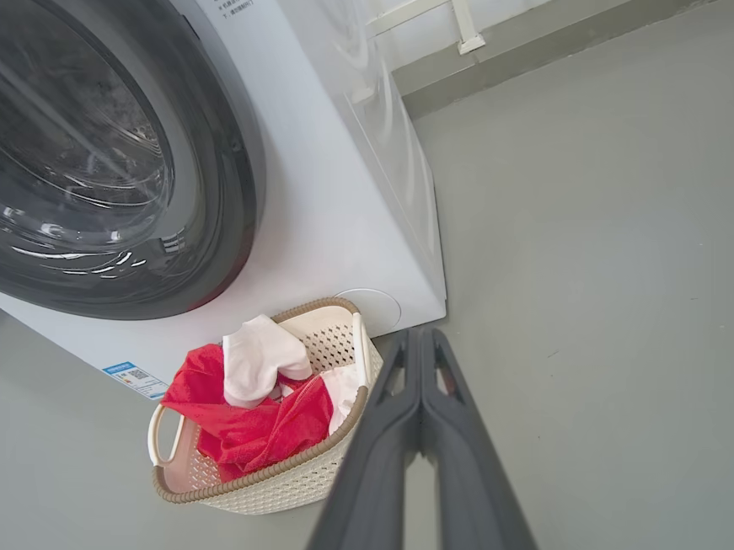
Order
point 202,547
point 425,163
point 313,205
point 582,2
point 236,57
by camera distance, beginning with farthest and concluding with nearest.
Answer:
point 582,2, point 425,163, point 202,547, point 313,205, point 236,57

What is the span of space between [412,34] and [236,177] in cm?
91.4

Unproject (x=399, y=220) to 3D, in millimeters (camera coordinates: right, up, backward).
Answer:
(38, 62, -472)

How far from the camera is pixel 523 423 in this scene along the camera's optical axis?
0.443 meters

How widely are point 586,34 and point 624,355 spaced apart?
84.4 centimetres

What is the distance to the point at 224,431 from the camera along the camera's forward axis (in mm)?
498

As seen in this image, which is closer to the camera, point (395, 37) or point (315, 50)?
point (315, 50)

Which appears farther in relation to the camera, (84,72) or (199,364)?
(199,364)

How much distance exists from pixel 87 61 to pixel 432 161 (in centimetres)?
66.0

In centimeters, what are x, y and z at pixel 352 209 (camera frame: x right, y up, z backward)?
(-1.5, 7.1, -45.2)

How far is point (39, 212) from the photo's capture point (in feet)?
1.690

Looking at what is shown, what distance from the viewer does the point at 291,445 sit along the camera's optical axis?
0.475 meters

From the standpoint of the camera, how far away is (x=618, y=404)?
405 mm

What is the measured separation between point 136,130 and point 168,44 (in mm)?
152

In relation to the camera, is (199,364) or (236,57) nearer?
(236,57)

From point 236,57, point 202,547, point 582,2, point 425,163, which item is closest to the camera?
point 236,57

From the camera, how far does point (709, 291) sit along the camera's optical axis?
1.420 feet

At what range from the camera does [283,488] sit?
42.3 cm

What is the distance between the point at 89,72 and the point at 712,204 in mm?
722

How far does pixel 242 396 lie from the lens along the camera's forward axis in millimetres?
522

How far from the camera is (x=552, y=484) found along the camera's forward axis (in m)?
0.390

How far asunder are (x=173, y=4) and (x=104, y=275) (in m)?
0.336

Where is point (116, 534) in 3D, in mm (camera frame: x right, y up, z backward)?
(-367, -382, -631)
